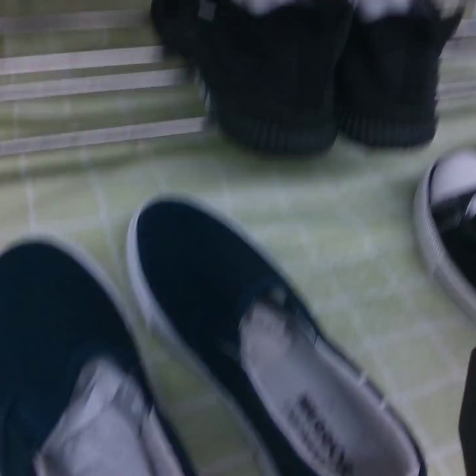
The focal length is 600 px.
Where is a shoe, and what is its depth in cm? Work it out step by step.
Location: (223, 308)
Edge pixels: (219, 390), (312, 318)
Span in pixels = sqrt((312 - 219)^2 + (390 - 318)^2) = 118 px
Real span ≈ 6.8 cm
Depth = focal length * real span / span in pixels = 600 * 6.8 / 118 = 34.6 cm
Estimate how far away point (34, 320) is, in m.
0.337
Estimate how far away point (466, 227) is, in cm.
43.0
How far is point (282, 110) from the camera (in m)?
0.413
